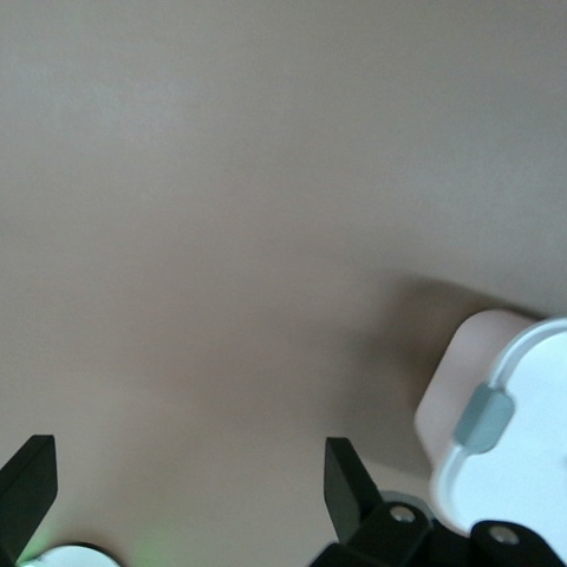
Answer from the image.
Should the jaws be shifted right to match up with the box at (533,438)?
Yes.

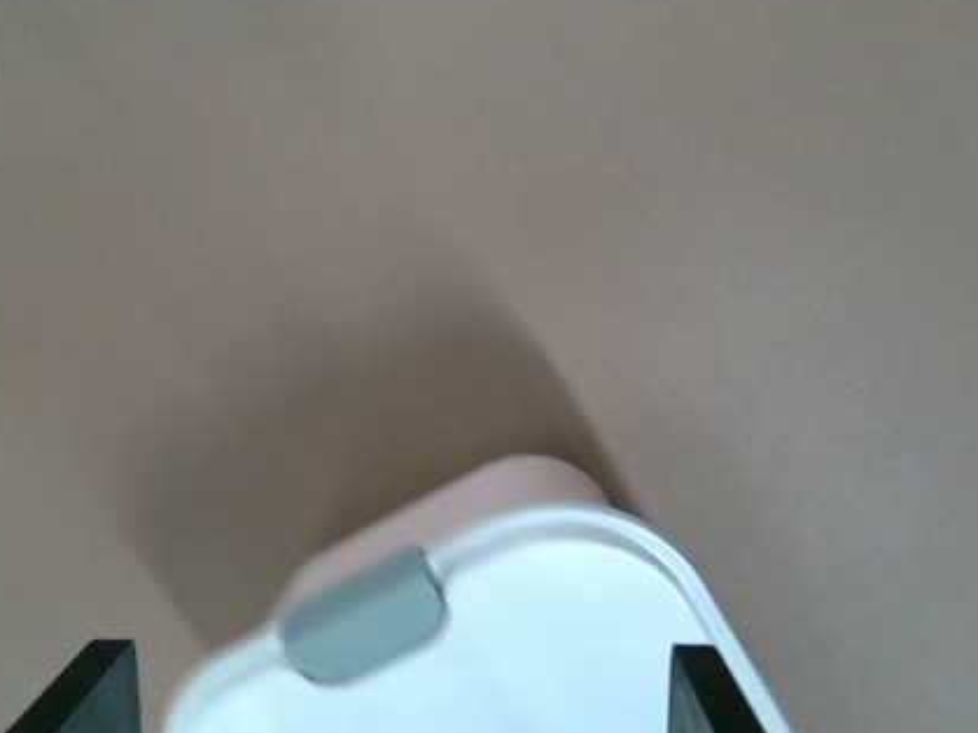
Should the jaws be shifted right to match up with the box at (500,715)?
Yes.

